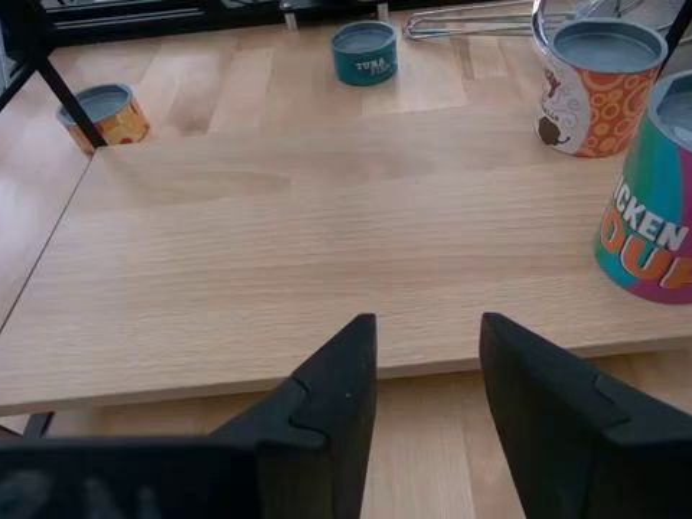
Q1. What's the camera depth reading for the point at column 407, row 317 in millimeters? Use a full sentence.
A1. The distance between the lens and the point at column 407, row 317 is 230 mm.

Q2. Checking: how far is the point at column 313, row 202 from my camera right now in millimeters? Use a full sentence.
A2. The camera sees the point at column 313, row 202 at a depth of 292 mm.

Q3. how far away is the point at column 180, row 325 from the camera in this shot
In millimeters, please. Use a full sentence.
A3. Looking through the camera, the point at column 180, row 325 is about 246 mm away.

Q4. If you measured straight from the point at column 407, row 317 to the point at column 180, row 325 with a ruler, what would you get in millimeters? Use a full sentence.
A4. As the crow flies, the point at column 407, row 317 to the point at column 180, row 325 is 115 mm.

